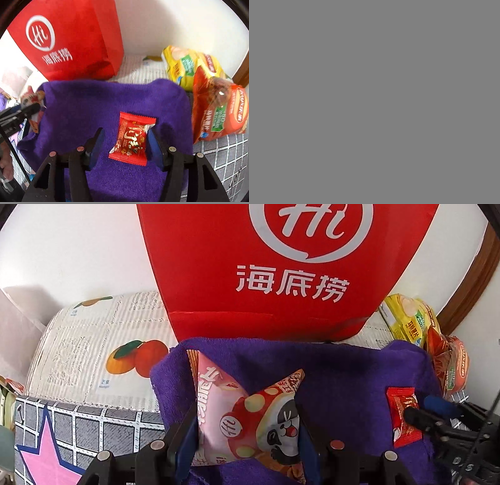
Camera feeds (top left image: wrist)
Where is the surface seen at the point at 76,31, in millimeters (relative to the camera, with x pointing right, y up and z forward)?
(-67, 99, 101)

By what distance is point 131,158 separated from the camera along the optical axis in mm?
119

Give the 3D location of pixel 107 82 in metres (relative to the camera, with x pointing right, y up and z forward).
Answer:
(-0.028, 0.031, 0.163)

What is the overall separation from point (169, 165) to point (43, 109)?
0.709 feet

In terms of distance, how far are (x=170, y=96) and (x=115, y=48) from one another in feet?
0.452

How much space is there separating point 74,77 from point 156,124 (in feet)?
0.640

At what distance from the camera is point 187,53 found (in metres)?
0.151

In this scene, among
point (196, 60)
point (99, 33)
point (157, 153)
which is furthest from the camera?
point (196, 60)

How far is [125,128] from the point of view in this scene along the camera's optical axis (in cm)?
13.7

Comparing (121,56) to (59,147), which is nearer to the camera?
(59,147)

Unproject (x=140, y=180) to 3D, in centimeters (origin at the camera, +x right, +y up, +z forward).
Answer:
(2.3, -11.7, 10.9)

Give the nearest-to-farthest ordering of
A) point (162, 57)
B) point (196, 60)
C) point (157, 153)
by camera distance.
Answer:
point (157, 153), point (196, 60), point (162, 57)

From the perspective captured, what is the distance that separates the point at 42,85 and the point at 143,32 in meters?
0.297

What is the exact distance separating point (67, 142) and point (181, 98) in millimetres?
209

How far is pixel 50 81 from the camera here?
193 mm

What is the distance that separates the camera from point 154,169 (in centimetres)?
11.4

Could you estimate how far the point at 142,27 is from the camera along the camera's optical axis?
18.6 cm

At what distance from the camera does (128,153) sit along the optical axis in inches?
4.77

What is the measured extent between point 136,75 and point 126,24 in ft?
0.437

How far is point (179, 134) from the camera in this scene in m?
0.108

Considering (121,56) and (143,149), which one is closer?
(143,149)

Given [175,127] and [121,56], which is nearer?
[175,127]

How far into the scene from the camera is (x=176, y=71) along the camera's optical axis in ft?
0.505
